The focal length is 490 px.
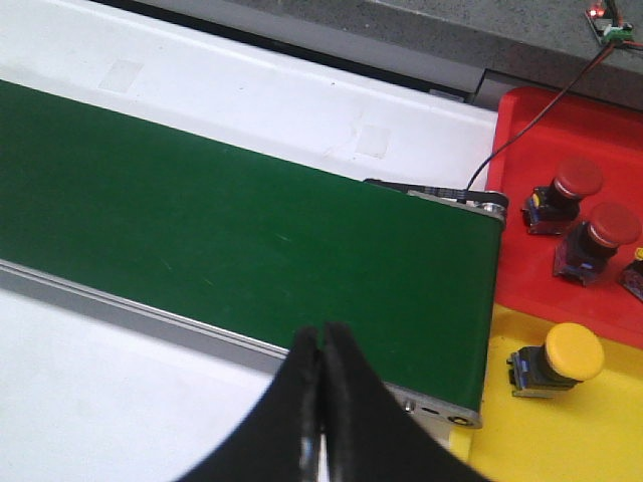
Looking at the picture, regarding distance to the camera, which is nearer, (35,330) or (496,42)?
(35,330)

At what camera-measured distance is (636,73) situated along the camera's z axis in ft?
1.474

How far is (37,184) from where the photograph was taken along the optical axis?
370 mm

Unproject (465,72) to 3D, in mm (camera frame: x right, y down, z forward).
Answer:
(154, -164, 521)

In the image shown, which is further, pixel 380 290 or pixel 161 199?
pixel 161 199

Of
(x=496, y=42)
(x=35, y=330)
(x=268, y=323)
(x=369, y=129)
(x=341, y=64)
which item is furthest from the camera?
(x=341, y=64)

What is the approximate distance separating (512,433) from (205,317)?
9.41 inches

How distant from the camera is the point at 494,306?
0.385 m

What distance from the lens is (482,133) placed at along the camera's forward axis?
20.52 inches

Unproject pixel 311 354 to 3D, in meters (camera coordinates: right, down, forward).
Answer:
(-0.001, 0.024, 0.096)

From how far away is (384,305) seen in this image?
13.27 inches

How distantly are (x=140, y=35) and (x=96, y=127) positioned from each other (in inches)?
8.42

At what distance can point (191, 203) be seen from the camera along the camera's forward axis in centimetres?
36.9

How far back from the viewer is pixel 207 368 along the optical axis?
0.379m

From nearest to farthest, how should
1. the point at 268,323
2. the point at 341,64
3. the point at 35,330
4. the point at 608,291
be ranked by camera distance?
the point at 268,323 < the point at 35,330 < the point at 608,291 < the point at 341,64

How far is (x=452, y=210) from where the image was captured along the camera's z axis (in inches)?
14.91

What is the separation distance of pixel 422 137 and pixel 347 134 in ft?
0.257

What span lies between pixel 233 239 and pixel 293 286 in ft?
0.186

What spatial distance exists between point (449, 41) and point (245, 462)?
0.486 m

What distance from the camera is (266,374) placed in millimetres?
381

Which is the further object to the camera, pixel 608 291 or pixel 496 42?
pixel 496 42

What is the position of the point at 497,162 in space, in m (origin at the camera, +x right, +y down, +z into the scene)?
(0.166, -0.062, 0.460)

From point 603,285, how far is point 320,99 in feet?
1.057
